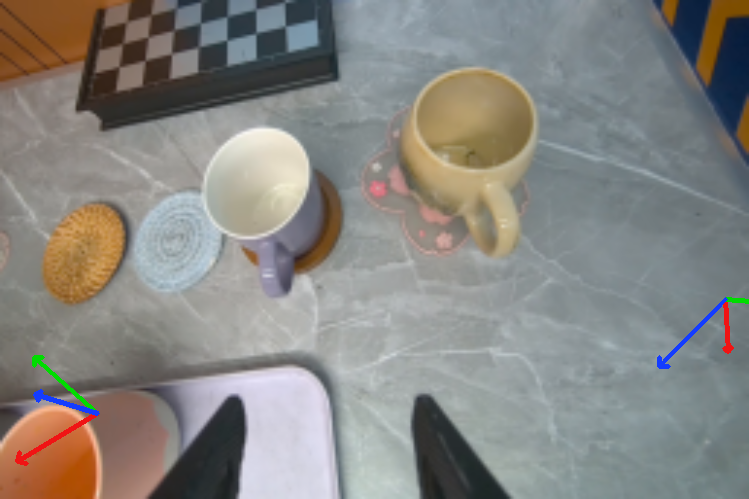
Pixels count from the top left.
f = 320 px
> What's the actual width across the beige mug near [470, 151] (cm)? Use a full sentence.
Side to side, the width of the beige mug near [470, 151] is about 9.0 centimetres.
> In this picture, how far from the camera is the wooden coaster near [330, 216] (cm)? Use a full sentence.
Seen from the camera, the wooden coaster near [330, 216] lies at a depth of 31.3 centimetres.
